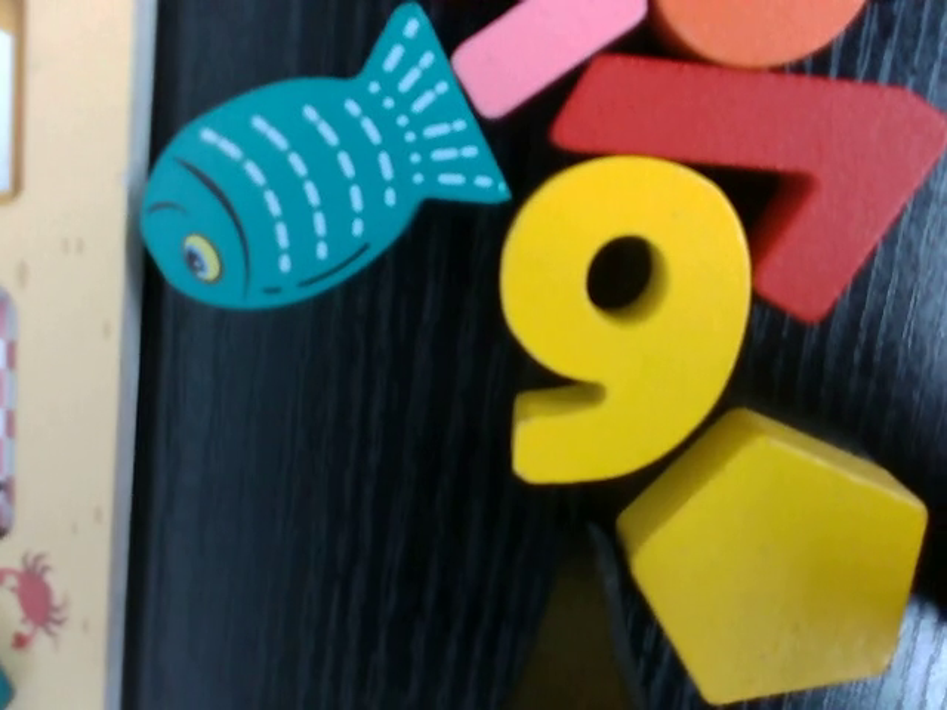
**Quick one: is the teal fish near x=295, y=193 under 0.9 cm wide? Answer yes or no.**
No

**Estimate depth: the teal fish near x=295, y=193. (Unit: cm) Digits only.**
9.8

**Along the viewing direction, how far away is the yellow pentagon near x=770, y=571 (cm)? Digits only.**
10.7

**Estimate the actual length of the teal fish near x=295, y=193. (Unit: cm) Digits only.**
3.9

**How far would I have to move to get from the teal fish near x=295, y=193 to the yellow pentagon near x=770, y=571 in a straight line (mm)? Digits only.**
70

